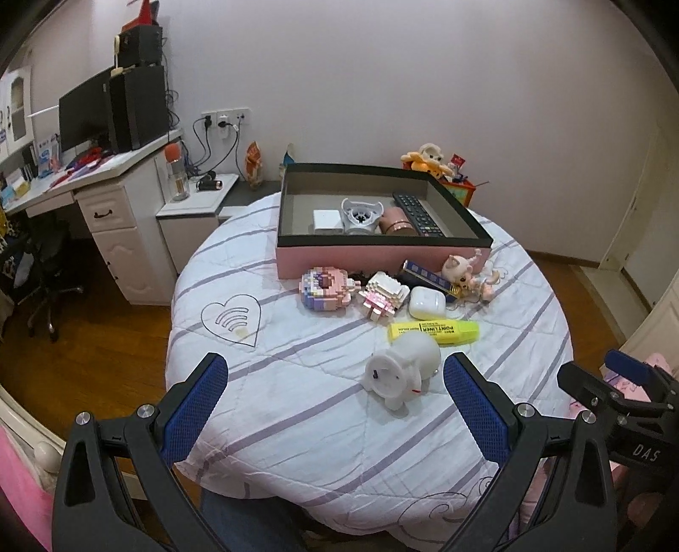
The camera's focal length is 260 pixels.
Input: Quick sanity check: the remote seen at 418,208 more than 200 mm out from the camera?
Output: Yes
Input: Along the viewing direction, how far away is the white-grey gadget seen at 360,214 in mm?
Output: 351 mm
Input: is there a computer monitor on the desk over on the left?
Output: yes, there's a black monitor on the desk.
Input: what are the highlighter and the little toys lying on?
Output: they're on a round table covered with a white striped quilted cloth.
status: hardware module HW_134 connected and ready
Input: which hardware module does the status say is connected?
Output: the connected module is HW_134.
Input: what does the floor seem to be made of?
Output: it looks like brown wood.
